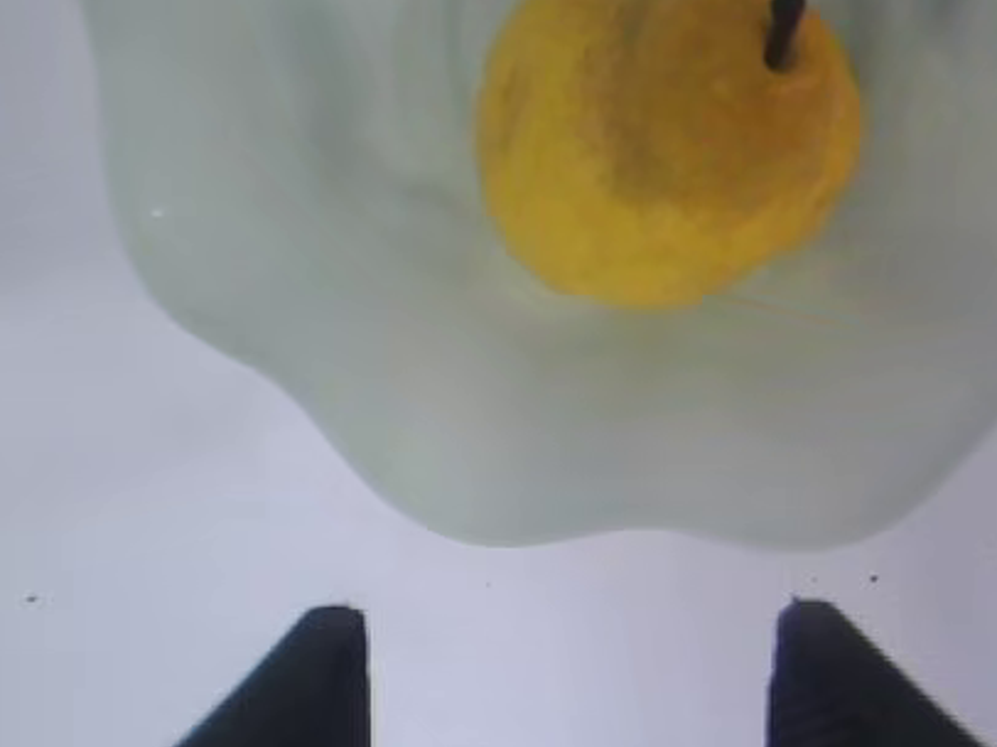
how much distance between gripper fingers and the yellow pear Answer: 10.2 centimetres
